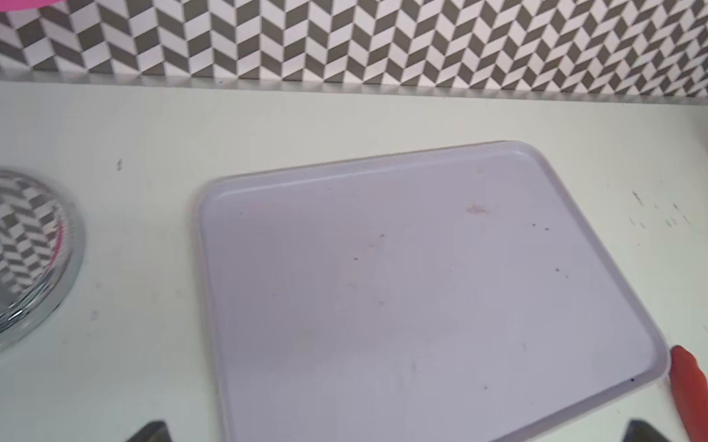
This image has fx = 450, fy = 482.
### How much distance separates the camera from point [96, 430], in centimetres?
approximately 30.3cm

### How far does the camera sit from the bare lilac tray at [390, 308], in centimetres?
approximately 39.1cm

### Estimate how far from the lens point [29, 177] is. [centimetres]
approximately 35.6cm

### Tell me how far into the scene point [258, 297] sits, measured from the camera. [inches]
approximately 14.6in

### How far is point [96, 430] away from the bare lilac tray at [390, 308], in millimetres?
approximately 221mm

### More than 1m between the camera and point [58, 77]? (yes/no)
no

